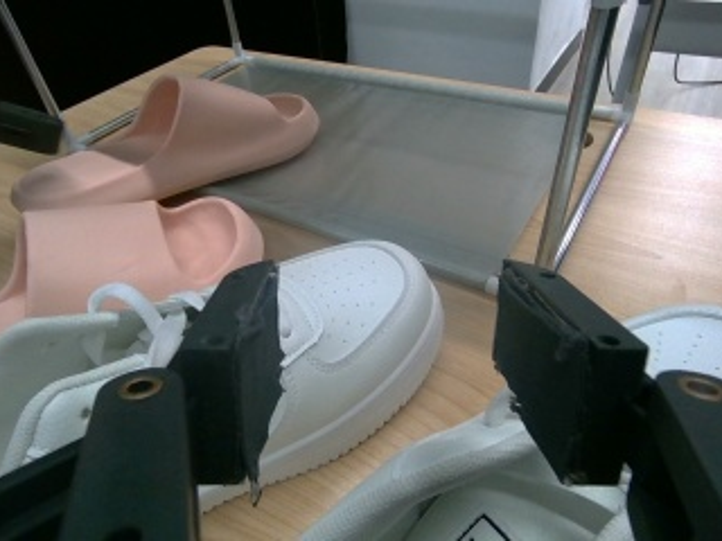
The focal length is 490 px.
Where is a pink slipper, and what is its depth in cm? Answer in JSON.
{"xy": [213, 131], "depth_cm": 39.9}
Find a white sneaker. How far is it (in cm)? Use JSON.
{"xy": [359, 300], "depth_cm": 23.0}
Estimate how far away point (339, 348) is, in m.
0.214
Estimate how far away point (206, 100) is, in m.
0.390
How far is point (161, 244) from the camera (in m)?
0.287
